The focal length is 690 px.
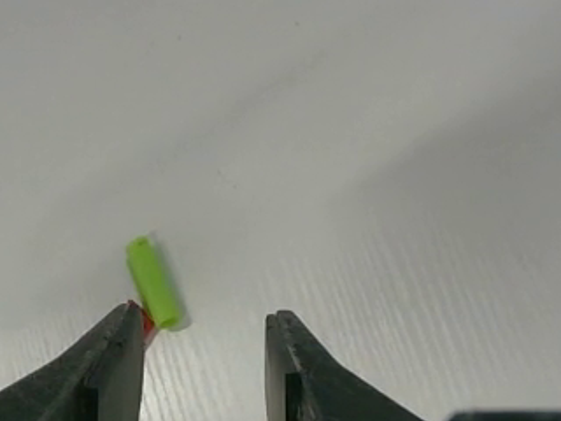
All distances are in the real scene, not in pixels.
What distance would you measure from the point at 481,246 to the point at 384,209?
0.133ft

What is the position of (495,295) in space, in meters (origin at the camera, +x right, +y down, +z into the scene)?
(0.079, 0.032, 0.261)

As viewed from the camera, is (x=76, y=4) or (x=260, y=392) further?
(x=76, y=4)

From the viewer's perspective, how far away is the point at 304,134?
0.309 m

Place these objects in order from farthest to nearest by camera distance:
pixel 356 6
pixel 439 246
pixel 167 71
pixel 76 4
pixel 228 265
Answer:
pixel 76 4
pixel 167 71
pixel 356 6
pixel 228 265
pixel 439 246

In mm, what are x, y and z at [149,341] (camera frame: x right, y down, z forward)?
(-57, 57, 296)

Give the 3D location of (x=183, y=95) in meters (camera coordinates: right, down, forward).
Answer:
(-0.048, -0.056, 0.336)

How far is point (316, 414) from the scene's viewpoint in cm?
8.6

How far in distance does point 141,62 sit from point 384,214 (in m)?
0.153

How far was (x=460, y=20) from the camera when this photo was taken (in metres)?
0.305

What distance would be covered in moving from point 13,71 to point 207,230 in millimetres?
162

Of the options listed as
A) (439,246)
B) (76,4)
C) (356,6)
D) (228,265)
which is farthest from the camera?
(76,4)

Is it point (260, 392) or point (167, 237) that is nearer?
point (260, 392)

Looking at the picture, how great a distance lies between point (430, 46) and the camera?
0.305m

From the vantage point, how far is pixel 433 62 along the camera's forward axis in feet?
0.990

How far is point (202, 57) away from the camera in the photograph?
0.341 metres

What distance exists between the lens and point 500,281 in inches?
10.31

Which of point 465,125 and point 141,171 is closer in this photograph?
point 465,125

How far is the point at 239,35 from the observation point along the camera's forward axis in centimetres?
33.8

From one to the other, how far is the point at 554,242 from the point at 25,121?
10.45 inches

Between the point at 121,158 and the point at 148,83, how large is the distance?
0.041 metres

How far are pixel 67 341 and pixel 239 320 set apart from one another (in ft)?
0.277

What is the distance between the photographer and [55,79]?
36.6 centimetres
